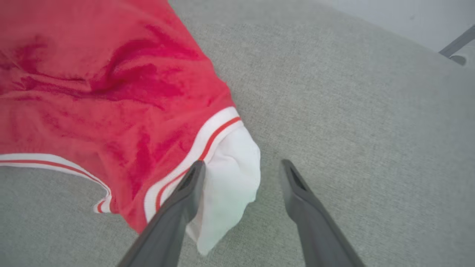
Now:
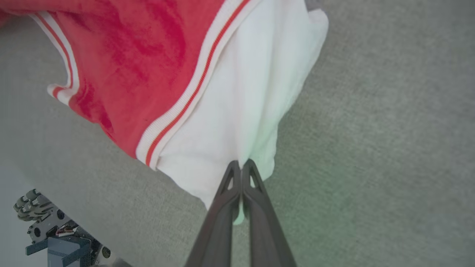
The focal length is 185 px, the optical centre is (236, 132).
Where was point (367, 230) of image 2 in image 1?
[293, 255]
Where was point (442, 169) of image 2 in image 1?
[331, 205]
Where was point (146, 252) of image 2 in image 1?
out of view
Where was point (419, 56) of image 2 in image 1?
[308, 135]
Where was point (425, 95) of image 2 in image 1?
[314, 158]
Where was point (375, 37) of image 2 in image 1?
[283, 125]
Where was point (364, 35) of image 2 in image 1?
[276, 124]
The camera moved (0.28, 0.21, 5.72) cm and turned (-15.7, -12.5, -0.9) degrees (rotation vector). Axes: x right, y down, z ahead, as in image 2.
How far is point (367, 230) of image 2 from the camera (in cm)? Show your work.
Same point in image 1: (293, 255)
Lens distortion: small
Corrected for the turn = (293, 255) rotated by (15.7, 12.5, 0.9) degrees = (328, 200)
Disparity in x = 328 − 367 = -39 px
Pixels from centre = 328 − 236 = 92 px
Depth = (focal length × move right − pixels from centre × move ahead) / disparity = (185 × 0.28 − 92 × 5.72) / (-39) = (51.8 − 526.24) / (-39) = -474.44 / (-39) = 12.2 cm
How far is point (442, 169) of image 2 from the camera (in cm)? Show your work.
Same point in image 1: (331, 205)
Lens distortion: too large to triangulate
Depth by eye ≈ 10.6 cm
